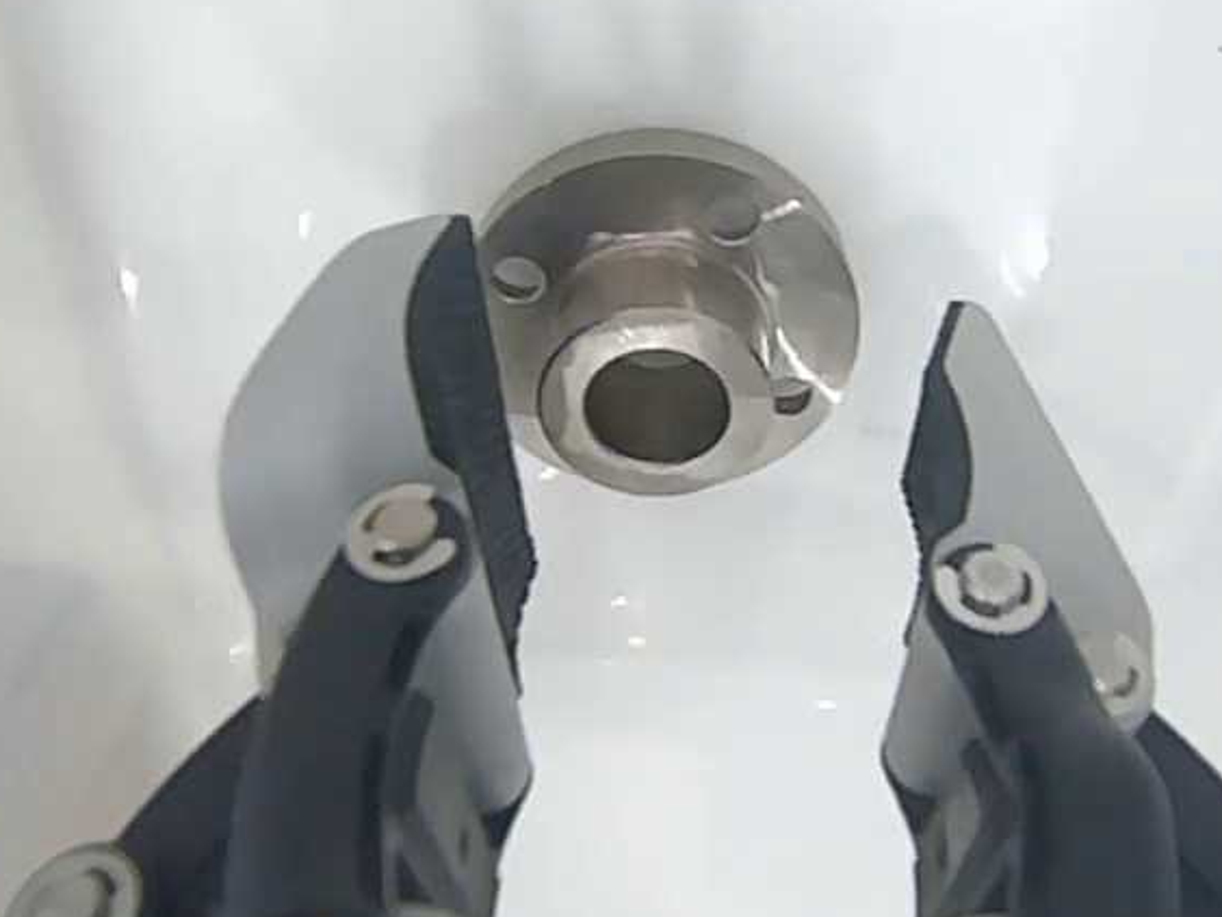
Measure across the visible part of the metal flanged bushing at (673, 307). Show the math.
True size ≈ 4.6 cm
Edges: (644, 132), (703, 489)
Size in the image = √((703 - 644)² + (489 - 132)²) = 362 px
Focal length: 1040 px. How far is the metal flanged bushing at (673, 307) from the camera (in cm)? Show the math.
Depth = focal length · true size / size in the image = 1040 · 4.6 / 362 = 13.2 cm
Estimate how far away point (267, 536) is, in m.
0.096
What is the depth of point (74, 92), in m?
0.132
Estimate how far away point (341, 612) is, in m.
0.083
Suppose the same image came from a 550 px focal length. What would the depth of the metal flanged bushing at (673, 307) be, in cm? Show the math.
Depth = focal length · true size / size in the image = 550 · 4.6 / 362 = 7.0 cm
